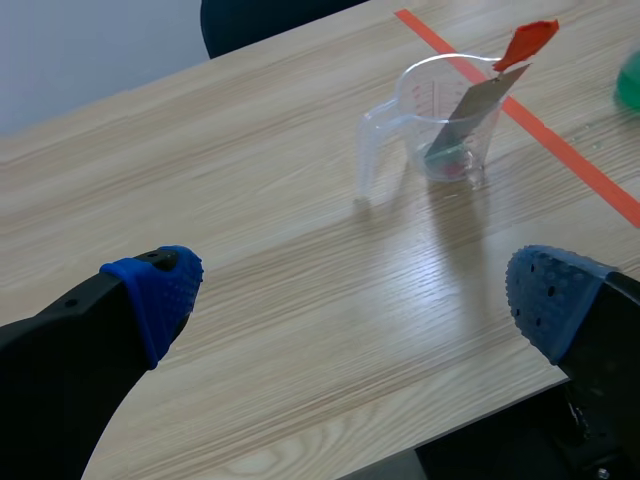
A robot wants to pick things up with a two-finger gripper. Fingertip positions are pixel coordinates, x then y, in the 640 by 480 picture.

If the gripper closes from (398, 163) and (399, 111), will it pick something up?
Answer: Yes

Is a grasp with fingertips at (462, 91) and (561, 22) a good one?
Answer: No

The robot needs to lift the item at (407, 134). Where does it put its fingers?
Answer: [[489, 20], [543, 99]]

